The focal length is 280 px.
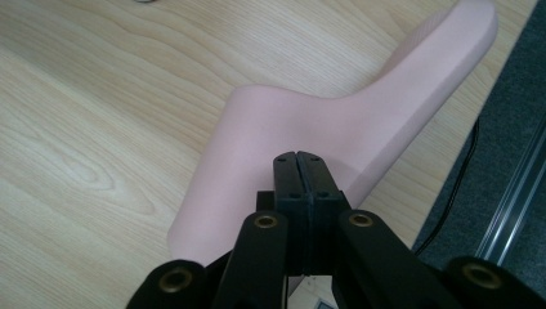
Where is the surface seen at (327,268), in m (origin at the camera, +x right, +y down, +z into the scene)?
(0.016, 0.033, 0.082)

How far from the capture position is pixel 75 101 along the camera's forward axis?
0.21 metres

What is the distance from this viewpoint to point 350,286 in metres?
0.07

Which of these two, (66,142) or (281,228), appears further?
(66,142)

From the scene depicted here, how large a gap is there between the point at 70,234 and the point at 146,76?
0.431ft

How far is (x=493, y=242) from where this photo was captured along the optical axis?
87.9 centimetres

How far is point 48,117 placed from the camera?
0.21m

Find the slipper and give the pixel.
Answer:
[309,126]

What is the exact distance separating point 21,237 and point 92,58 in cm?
14.4

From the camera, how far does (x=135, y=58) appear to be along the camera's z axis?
22.0cm

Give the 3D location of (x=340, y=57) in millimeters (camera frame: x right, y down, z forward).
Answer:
(56, -80, 227)

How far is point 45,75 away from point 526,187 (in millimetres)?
1226

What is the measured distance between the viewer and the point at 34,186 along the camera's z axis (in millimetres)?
207

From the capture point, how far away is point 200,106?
0.22 meters

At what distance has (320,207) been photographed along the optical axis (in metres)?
0.08

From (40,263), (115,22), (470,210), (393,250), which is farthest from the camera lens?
(470,210)

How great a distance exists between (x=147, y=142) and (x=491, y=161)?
1.06 m

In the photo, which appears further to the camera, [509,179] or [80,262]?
[509,179]
